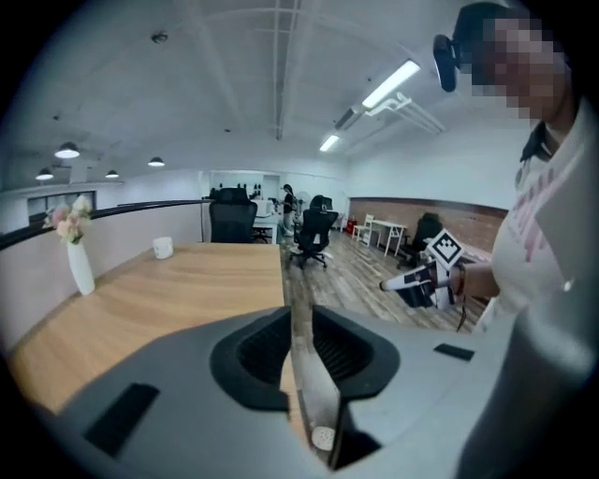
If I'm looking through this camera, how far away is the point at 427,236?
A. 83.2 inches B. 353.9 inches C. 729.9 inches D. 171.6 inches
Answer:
A
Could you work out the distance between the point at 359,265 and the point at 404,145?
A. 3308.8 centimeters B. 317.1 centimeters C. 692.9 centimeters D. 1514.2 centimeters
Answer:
B
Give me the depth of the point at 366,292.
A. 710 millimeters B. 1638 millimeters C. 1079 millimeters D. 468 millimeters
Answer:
B
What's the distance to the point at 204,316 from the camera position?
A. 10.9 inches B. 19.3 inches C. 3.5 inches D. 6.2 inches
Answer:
A
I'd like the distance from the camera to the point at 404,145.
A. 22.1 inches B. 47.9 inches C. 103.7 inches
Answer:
C
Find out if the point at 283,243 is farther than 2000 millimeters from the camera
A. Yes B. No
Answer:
A
